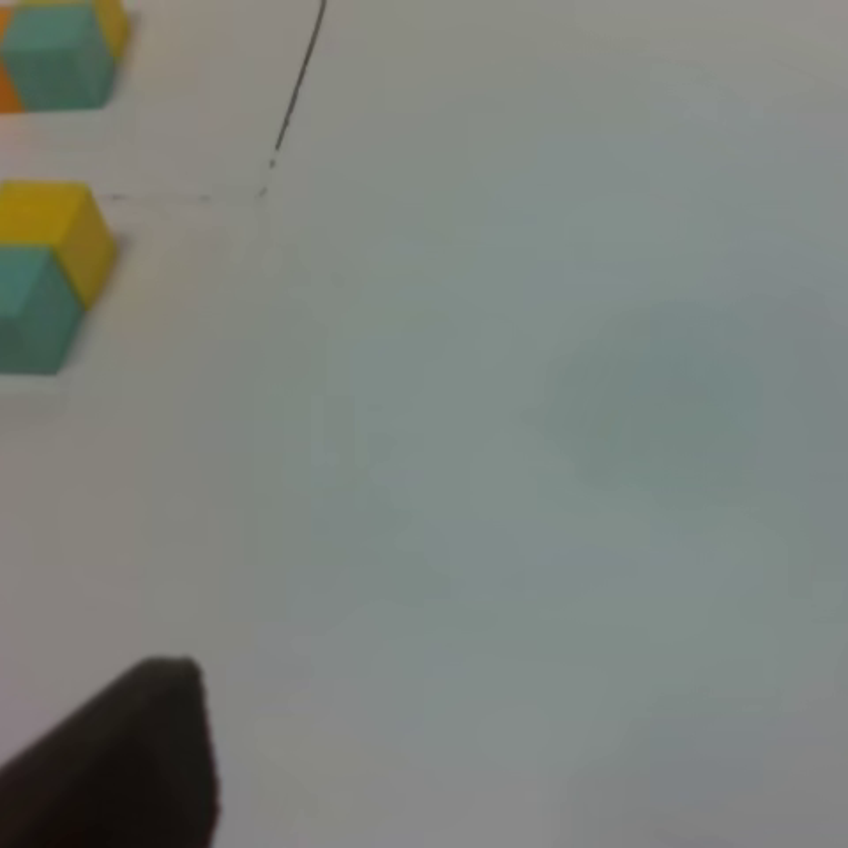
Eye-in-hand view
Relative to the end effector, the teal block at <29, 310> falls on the left.
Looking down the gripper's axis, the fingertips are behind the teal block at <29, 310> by 31.2 centimeters.
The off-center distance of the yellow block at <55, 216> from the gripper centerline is 19.1 centimeters to the left.
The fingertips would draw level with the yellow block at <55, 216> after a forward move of 35.2 centimeters.
